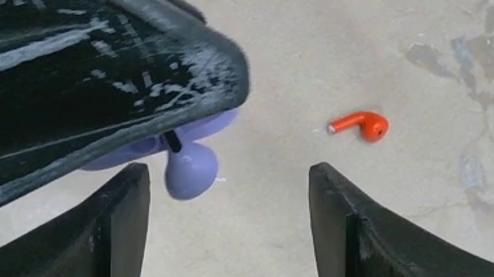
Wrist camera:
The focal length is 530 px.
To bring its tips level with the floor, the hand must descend 13cm.
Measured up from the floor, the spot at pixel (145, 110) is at 17cm.
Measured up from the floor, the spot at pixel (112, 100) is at 17cm.
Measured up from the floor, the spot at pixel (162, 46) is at 17cm.
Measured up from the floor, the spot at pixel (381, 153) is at 0cm.
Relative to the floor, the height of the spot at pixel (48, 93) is 17cm.
